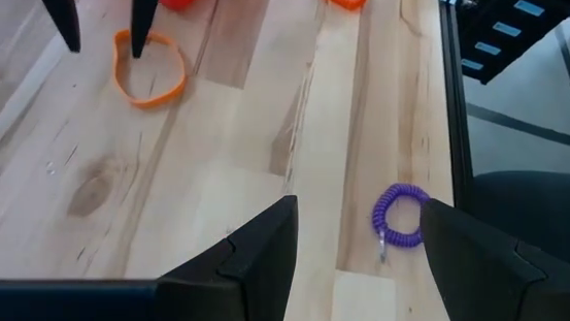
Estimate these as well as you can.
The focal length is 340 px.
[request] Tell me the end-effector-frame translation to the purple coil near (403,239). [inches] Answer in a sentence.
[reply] It's 1.7 inches right, 3.1 inches down and 4.2 inches forward.
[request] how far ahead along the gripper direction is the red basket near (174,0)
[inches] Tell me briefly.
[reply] About 7.1 inches, forward only.
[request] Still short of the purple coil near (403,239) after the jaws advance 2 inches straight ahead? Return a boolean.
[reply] True
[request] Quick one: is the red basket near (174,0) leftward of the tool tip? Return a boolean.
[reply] True
